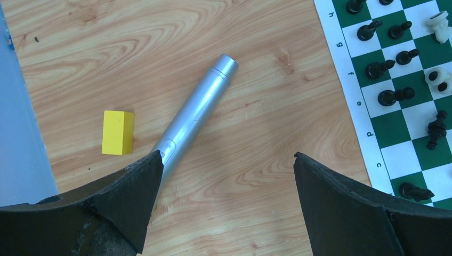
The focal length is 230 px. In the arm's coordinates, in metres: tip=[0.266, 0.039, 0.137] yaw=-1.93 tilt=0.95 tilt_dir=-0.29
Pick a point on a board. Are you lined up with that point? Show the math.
Board: at (401, 162)
Going straight down, the gripper lands at: (239, 150)
Gap right in the picture ≈ 0.187 m
Gap up in the picture ≈ -0.011 m
Picture right, in the arm's axes = (cos(yaw), sin(yaw)) = (cos(-1.93), sin(-1.93)) = (-0.352, -0.936)
Picture up, in the arm's axes = (-sin(yaw), cos(yaw)) = (0.936, -0.352)
Move = gap right * picture right + gap up * picture up = 0.187 * (-0.352, -0.936) + (-0.011) * (0.936, -0.352) = (-0.076, -0.171) m
Target = tip + move = (0.266, 0.039) + (-0.076, -0.171) = (0.190, -0.132) m
Distance to move = sqrt((-0.076)^2 + (-0.171)^2) = 0.187 m
Lined up (within 0.02 m)? 0.187 >= 0.02, so no
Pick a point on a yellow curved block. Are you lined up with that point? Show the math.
Yellow curved block: at (118, 119)
Going straight down, the gripper lands at: (239, 150)
Gap right in the picture ≈ -0.135 m
Gap up in the picture ≈ 0.035 m
Picture right, in the arm's axes = (cos(yaw), sin(yaw)) = (cos(-1.93), sin(-1.93)) = (-0.352, -0.936)
Picture up, in the arm's axes = (-sin(yaw), cos(yaw)) = (0.936, -0.352)
Move = gap right * picture right + gap up * picture up = -0.135 * (-0.352, -0.936) + 0.035 * (0.936, -0.352) = (0.080, 0.114) m
Target = tip + move = (0.266, 0.039) + (0.080, 0.114) = (0.346, 0.153) m
Distance to move = sqrt(0.080^2 + 0.114^2) = 0.139 m
Lined up (within 0.02 m)? 0.139 >= 0.02, so no
